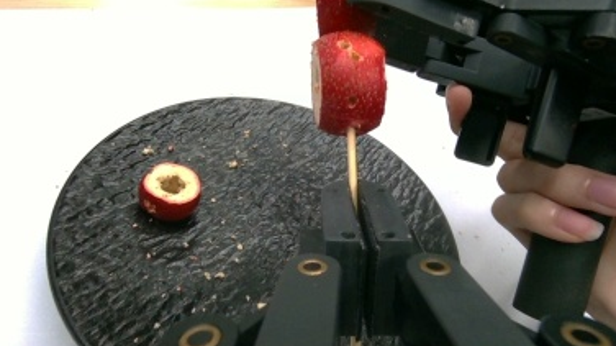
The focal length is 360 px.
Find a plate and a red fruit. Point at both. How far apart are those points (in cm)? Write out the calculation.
Plate: pixel (249, 158), depth ≈ 23.2 cm
Red fruit: pixel (346, 84), depth ≈ 9.0 cm
Offset across the image ≈ 5.1 cm
Depth offset = 23.2 − 9.0 = 14.2 cm
Total distance = √(offset across the image² + depth offset²) = √(5.1² + 14.2²) = 15.1 cm
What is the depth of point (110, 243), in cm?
16.0
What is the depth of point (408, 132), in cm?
33.1
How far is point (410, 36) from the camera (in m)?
0.141
